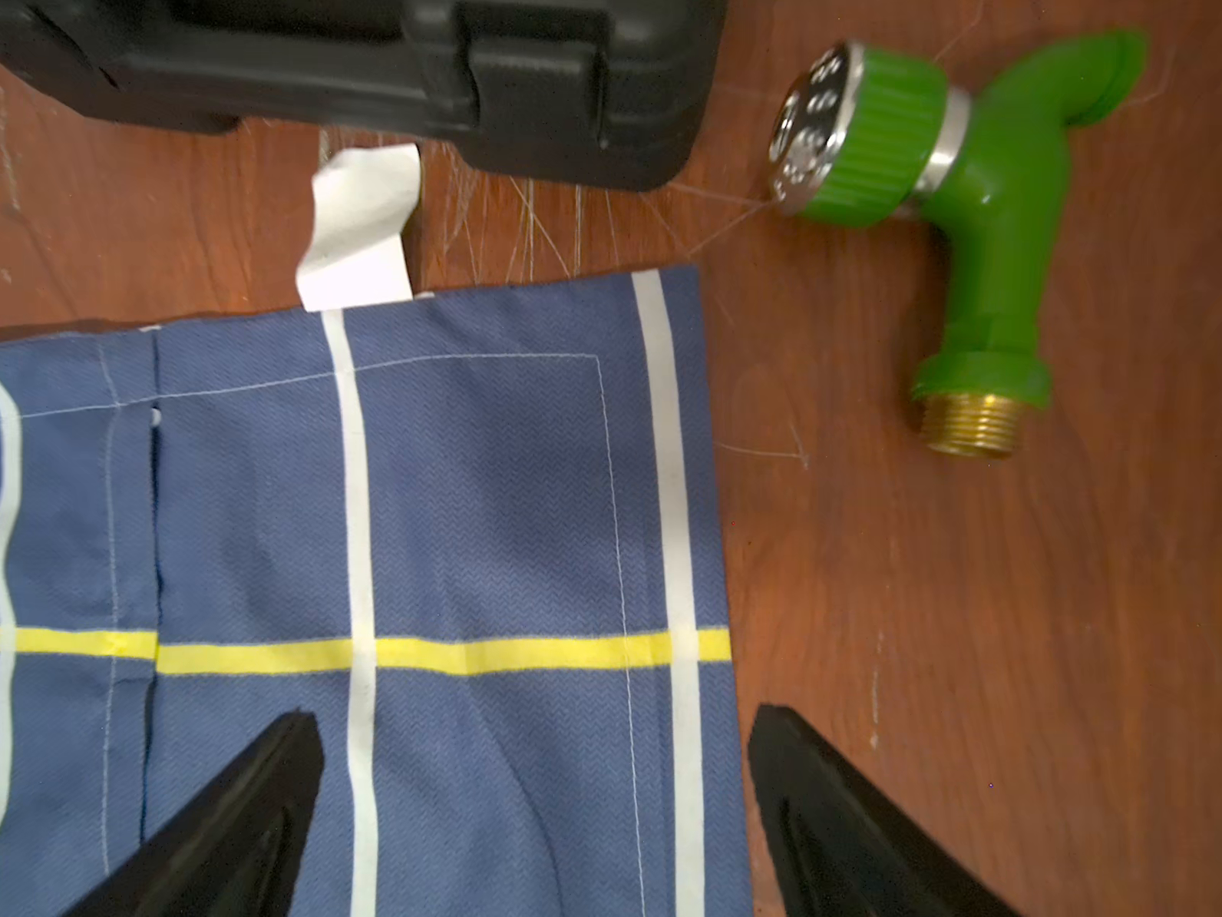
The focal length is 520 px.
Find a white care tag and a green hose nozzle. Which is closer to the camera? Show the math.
White care tag: pixel (359, 226), depth ≈ 18.5 cm
Green hose nozzle: pixel (942, 172), depth ≈ 13.6 cm
Depths: 13.6 < 18.5
Closer to the camera: green hose nozzle
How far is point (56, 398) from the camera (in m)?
0.199
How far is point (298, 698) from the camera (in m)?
0.176
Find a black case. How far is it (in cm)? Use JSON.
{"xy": [345, 50], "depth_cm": 14.7}
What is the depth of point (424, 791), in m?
0.168
